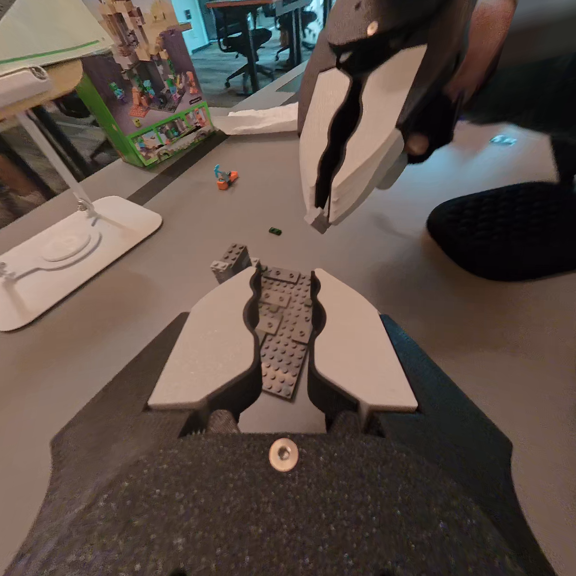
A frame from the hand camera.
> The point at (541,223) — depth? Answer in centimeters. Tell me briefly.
Seen from the camera, the point at (541,223) lies at a depth of 25.9 cm.
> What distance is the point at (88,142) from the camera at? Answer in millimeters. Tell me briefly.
In this image, the depth of the point at (88,142) is roughly 2432 mm.
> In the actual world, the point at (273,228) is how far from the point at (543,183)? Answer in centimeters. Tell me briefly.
Taking depth into account, the point at (273,228) and the point at (543,183) are 33.9 cm apart.
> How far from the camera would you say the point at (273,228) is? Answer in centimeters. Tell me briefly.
Measured from the camera, the point at (273,228) is 32.4 cm away.
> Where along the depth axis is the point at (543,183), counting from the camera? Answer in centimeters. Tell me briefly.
Seen from the camera, the point at (543,183) lies at a depth of 29.8 cm.
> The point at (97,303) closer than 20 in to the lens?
yes
